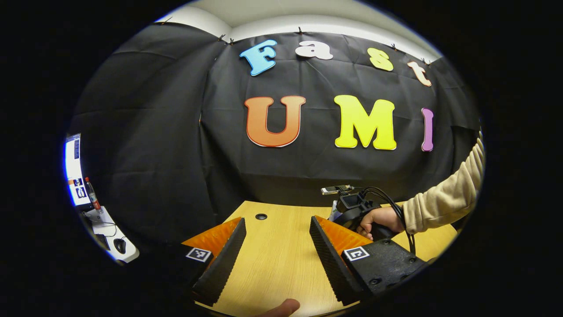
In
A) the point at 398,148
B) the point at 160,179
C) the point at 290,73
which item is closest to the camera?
the point at 160,179

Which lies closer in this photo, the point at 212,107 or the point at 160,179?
the point at 160,179

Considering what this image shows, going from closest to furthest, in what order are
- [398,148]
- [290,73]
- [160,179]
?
[160,179], [398,148], [290,73]

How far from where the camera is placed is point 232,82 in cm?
66.2

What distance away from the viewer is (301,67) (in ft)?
2.029

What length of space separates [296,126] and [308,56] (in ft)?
1.736

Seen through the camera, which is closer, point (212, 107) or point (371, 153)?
point (371, 153)

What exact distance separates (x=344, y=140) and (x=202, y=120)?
2.383 feet

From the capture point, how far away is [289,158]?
641 mm

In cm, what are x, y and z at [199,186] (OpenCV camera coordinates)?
(-44.0, 15.4, 65.9)

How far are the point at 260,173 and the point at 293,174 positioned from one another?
0.515 ft

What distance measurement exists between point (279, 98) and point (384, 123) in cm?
55.0

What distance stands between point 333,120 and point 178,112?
0.756 metres

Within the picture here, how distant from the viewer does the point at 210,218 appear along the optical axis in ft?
2.306

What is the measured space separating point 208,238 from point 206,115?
2.451 ft

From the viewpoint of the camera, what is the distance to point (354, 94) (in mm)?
566

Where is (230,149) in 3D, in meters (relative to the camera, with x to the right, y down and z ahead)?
(-0.255, -0.068, 0.673)

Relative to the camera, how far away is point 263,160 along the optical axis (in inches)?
25.99

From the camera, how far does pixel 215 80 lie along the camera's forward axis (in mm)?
639

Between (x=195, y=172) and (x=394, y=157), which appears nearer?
(x=394, y=157)

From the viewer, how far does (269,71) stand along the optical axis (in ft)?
2.120

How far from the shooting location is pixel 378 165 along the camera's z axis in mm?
559

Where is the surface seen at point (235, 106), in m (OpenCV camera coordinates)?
(-0.240, -0.328, 0.668)
